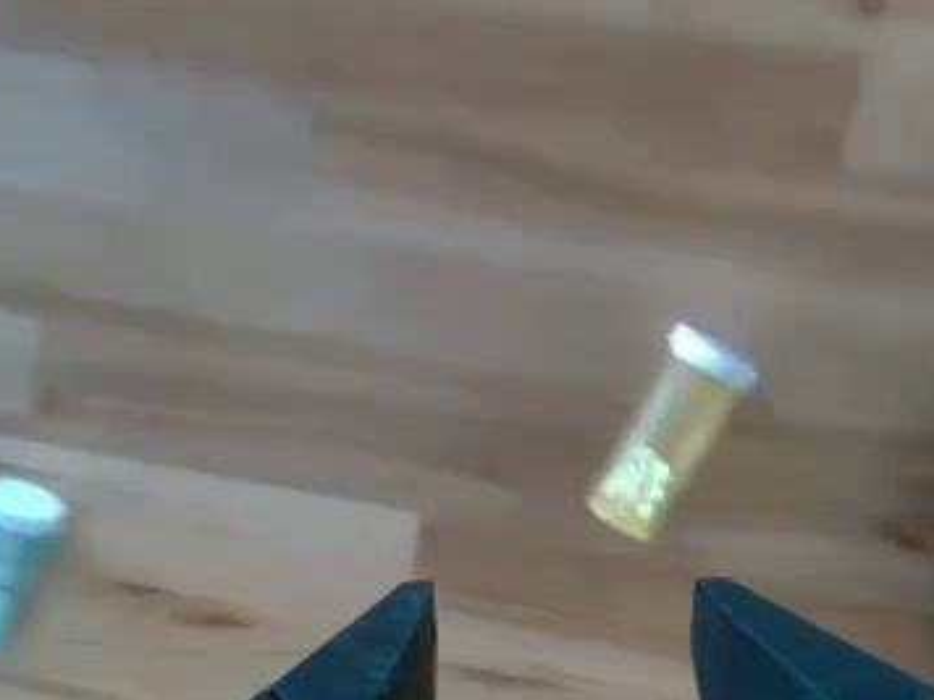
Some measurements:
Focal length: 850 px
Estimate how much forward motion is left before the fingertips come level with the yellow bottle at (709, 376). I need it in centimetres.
17.6cm along the approach axis.
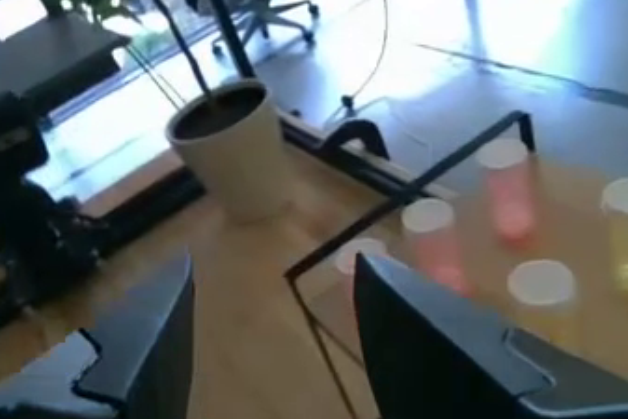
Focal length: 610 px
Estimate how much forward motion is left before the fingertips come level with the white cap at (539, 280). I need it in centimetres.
13.4cm along the approach axis.
